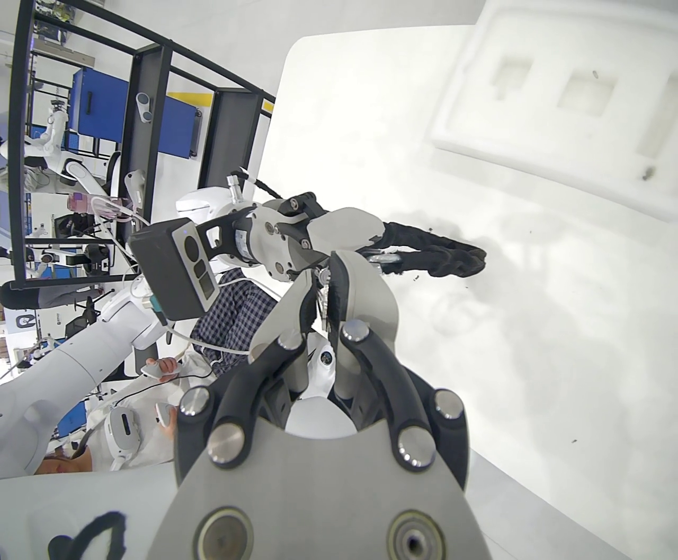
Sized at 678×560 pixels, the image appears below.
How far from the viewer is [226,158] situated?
3.767ft

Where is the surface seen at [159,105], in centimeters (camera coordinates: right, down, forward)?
(-52.1, -49.5, 73.1)

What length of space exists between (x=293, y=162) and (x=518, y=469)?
700mm

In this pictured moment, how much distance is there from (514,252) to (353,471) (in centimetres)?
38.8

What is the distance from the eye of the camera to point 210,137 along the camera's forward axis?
1216 millimetres

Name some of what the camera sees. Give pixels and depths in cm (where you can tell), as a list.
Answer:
- black cable (441, 256)
- white foam tray (550, 102): 28.3 cm

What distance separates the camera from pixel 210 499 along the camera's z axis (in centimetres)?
4.9

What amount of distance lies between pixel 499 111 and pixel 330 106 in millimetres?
322

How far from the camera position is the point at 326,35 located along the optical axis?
0.50 m

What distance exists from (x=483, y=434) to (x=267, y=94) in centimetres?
119.1

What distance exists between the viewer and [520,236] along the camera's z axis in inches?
13.29

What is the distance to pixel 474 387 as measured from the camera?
15.08 inches

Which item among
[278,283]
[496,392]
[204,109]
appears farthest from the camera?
[204,109]

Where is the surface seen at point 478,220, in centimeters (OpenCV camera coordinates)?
(21.7, -7.3, 36.8)

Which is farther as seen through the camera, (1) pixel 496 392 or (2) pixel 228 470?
(1) pixel 496 392

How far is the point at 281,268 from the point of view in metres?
0.23

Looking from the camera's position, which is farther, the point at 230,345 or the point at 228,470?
the point at 230,345

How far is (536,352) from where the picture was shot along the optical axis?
0.33 meters
